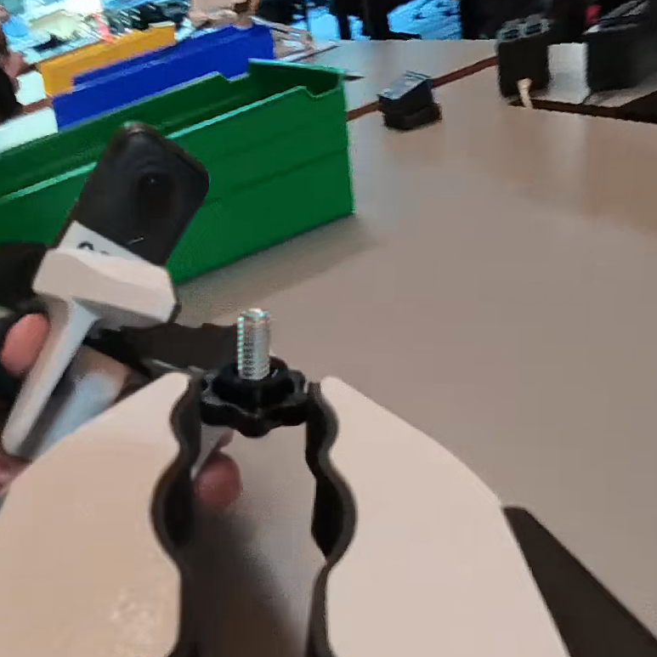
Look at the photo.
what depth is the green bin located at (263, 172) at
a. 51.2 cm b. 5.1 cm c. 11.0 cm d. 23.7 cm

a.

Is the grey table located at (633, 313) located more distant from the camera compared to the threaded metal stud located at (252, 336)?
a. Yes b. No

a.

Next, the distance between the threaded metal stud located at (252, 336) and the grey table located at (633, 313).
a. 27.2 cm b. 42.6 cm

a.

